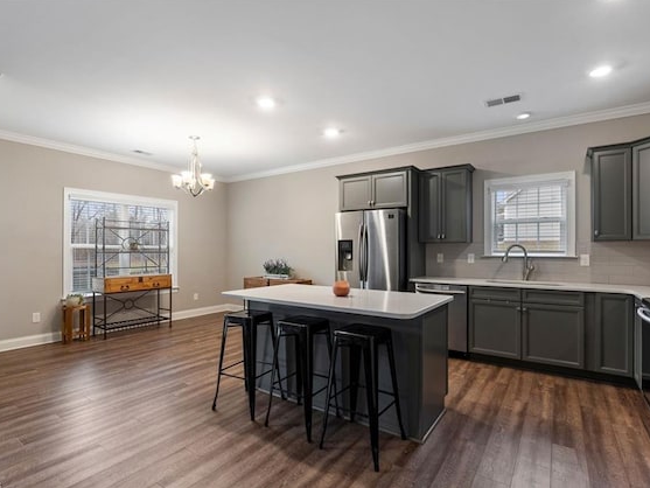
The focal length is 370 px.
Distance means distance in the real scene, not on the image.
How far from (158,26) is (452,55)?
2101 mm

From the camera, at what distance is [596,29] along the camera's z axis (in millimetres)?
2474

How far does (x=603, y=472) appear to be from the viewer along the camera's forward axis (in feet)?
6.99

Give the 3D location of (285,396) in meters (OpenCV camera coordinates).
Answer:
(-0.34, 1.30, 3.15)

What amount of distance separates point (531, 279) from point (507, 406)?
1.86 metres

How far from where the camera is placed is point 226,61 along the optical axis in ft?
9.41

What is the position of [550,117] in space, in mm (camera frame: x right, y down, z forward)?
(2481, -1396, 4063)

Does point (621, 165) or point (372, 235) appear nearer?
point (621, 165)

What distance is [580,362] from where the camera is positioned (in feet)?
11.7

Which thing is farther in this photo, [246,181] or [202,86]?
[246,181]

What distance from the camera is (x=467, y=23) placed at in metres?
2.42

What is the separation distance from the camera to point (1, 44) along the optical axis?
8.73ft

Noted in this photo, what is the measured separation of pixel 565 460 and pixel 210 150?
5220 millimetres

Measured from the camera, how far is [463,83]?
3276mm

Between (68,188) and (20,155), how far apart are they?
649 millimetres

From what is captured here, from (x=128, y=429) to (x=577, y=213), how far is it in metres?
4.72

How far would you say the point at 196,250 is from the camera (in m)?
6.96

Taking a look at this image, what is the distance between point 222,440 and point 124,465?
1.89ft

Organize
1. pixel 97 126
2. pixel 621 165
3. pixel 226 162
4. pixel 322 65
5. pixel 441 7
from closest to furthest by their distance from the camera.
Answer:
pixel 441 7 < pixel 322 65 < pixel 621 165 < pixel 97 126 < pixel 226 162

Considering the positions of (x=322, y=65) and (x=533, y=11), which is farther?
(x=322, y=65)

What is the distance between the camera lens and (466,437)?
252cm

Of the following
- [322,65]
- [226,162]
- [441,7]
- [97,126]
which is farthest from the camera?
[226,162]

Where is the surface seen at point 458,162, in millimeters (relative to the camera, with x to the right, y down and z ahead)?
(1746, -1067, 4845)
